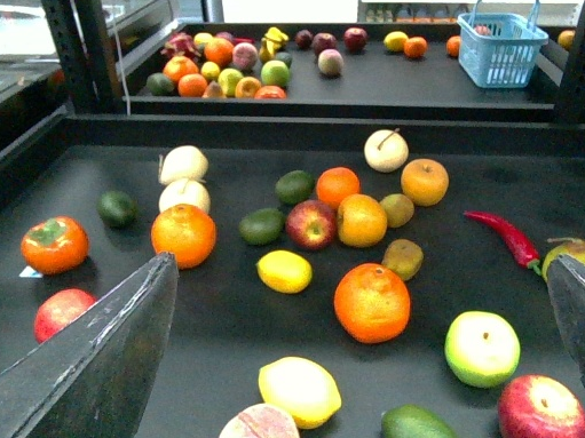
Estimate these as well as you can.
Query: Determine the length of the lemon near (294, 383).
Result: I make the lemon near (294, 383) about 3.5 inches.
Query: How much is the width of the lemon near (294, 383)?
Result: Around 2.2 inches, I'd say.
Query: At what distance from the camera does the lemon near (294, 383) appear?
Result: Looks like 19.4 inches.
